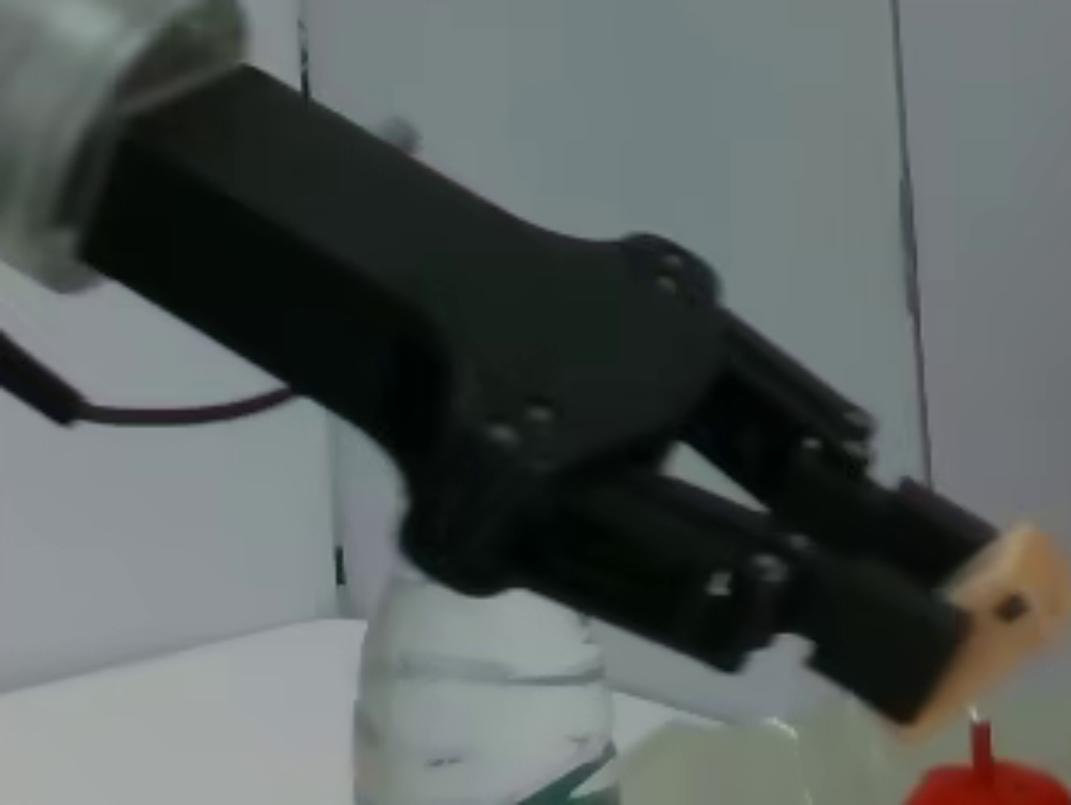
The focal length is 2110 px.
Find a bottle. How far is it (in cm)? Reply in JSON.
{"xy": [481, 715], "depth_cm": 47.5}
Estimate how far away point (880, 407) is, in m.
0.77
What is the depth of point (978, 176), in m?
0.72
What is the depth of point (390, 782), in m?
0.48
